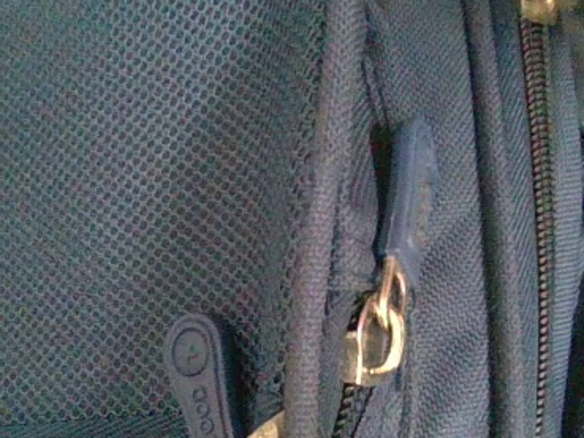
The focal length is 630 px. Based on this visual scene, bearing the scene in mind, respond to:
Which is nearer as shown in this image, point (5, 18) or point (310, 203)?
point (310, 203)

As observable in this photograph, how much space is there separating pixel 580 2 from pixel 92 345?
0.119m

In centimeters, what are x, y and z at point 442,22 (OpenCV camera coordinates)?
(3.1, -4.0, 13.2)

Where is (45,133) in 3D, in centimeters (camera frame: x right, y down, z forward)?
(-5.0, -1.7, 12.7)

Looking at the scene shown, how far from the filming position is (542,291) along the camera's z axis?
12.7 cm

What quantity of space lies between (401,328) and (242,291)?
28 millimetres

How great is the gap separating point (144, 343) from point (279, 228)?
0.034m

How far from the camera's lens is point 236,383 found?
0.099m

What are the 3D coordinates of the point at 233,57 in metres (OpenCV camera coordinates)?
(-0.011, -0.029, 0.115)

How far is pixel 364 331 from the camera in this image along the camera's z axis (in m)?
0.095

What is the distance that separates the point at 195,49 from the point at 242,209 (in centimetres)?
3.2

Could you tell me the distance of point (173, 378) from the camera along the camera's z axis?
10.2 centimetres

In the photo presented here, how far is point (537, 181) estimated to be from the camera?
5.08 inches

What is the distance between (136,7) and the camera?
123mm

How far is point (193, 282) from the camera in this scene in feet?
0.362

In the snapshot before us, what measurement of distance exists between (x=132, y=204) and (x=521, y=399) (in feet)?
0.276

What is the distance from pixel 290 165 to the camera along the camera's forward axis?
10.2 cm

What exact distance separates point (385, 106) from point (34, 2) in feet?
0.258

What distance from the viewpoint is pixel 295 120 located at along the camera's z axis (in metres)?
0.103

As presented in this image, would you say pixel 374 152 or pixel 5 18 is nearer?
pixel 374 152
